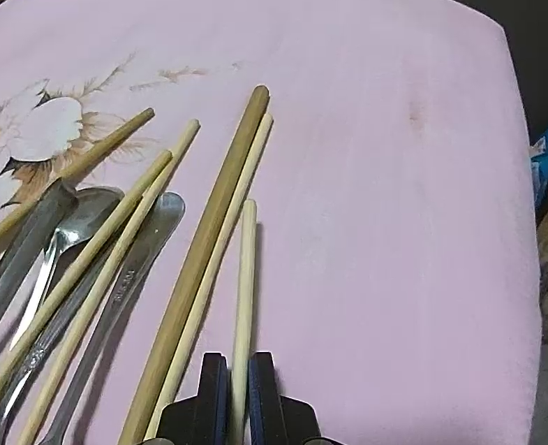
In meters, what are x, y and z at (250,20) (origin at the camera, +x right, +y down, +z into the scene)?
(-0.013, -0.138, 0.271)

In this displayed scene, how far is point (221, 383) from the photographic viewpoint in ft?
0.343

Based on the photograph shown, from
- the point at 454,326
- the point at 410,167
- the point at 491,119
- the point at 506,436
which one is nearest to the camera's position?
the point at 506,436

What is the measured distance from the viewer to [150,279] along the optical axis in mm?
153

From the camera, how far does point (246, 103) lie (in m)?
0.216

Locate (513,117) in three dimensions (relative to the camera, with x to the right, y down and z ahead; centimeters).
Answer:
(14.3, -6.4, 22.2)

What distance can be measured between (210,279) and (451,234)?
9.7 centimetres

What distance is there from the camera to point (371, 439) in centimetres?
11.6

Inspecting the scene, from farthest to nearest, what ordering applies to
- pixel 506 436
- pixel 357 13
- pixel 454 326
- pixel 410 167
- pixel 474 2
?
pixel 474 2, pixel 357 13, pixel 410 167, pixel 454 326, pixel 506 436

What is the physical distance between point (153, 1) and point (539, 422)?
3.374ft

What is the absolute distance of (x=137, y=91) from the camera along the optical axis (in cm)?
22.5

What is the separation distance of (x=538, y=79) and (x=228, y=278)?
120.2 centimetres

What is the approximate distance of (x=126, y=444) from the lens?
0.111 m

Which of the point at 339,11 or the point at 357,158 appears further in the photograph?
the point at 339,11

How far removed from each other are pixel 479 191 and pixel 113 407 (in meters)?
0.173

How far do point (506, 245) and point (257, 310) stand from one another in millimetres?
107

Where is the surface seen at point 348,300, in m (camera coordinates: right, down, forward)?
(0.026, 0.027, 0.147)

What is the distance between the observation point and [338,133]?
0.658ft

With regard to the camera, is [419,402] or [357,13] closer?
[419,402]

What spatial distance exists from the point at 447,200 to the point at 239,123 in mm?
103

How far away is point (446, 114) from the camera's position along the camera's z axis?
0.698 feet

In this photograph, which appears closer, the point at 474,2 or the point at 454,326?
the point at 454,326

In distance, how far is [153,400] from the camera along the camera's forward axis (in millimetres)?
122
